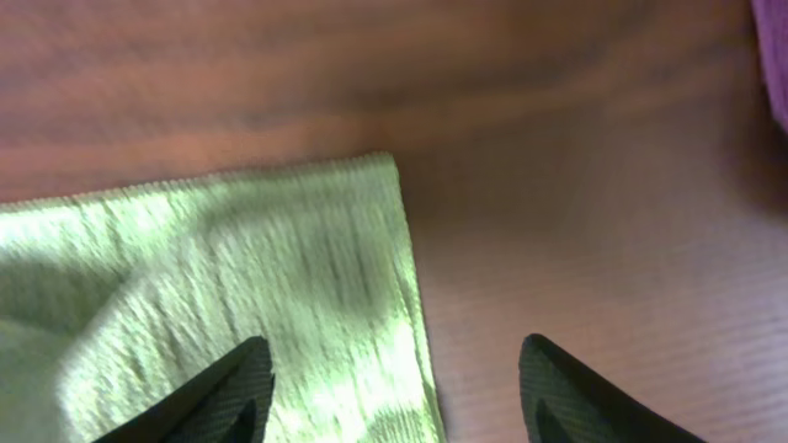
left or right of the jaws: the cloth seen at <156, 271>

Left.

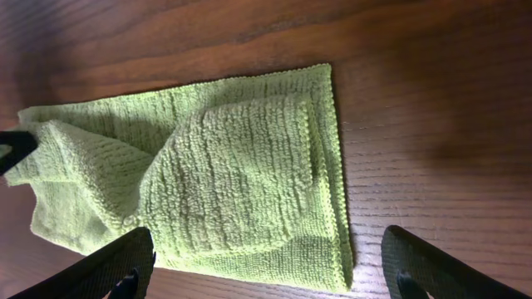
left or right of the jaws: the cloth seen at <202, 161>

Left.

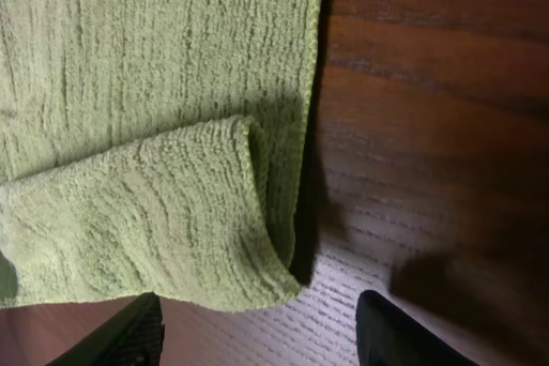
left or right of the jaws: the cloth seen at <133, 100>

Left.

